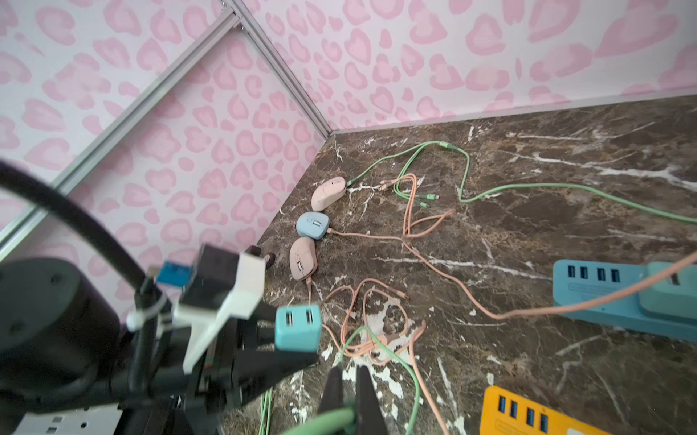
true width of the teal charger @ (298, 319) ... 40 millimeters.
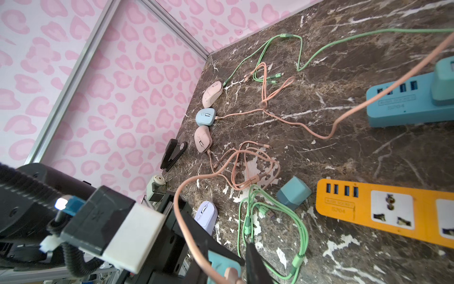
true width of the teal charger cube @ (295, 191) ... 47 millimeters.
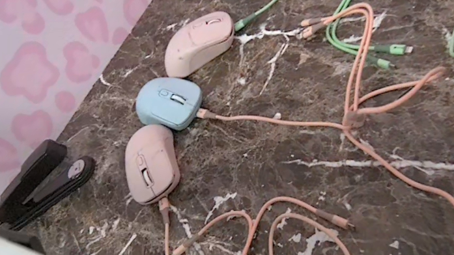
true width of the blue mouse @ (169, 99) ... 57 millimeters.
